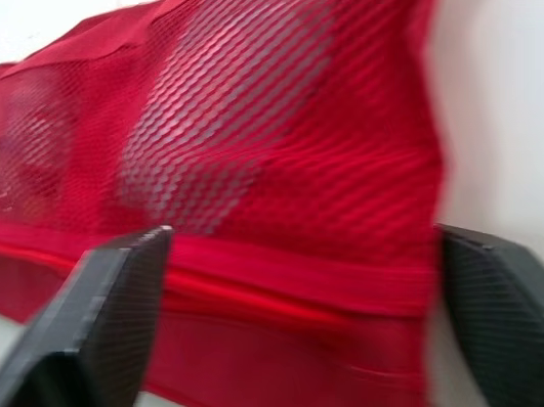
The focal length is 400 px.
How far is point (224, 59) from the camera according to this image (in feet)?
0.42

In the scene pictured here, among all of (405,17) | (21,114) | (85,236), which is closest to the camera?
(405,17)

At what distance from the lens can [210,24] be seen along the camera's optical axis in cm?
13.6

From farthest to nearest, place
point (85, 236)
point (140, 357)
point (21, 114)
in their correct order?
point (21, 114)
point (85, 236)
point (140, 357)

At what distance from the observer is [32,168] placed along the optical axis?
0.648 ft

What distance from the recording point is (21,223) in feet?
0.63

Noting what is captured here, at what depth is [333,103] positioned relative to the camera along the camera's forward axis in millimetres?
108

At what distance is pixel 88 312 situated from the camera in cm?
5.9

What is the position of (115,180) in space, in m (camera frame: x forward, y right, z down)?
(0.150, -0.060, -0.009)

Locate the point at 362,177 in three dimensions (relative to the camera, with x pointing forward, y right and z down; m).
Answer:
(0.096, 0.021, -0.006)

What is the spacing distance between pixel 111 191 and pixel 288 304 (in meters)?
0.09

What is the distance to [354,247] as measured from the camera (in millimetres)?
93

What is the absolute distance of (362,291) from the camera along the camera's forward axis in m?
0.09

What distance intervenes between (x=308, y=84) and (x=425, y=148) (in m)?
0.04

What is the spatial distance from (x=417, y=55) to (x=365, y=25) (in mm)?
16

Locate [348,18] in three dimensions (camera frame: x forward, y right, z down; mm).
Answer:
(107, 20, -48)

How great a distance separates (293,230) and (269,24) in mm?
63

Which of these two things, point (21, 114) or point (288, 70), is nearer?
point (288, 70)

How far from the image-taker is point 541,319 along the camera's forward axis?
0.209 ft

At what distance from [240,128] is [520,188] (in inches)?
2.99

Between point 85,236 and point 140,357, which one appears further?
point 85,236

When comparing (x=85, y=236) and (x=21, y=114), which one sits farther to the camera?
(x=21, y=114)

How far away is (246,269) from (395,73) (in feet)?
0.21
